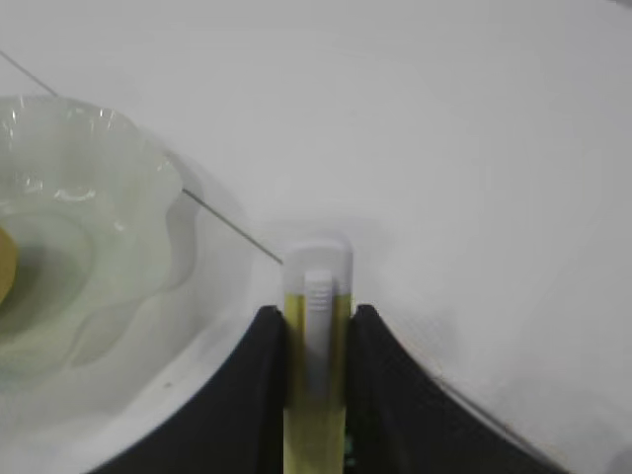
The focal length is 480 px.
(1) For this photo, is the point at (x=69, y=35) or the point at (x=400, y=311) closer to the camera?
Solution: point at (x=400, y=311)
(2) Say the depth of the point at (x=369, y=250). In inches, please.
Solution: 14.3
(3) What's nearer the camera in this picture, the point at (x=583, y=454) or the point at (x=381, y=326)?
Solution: point at (x=381, y=326)
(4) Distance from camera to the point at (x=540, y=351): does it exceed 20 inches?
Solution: No.
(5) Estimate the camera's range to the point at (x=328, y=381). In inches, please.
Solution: 4.5
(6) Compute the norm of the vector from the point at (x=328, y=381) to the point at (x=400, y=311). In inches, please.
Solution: 9.0
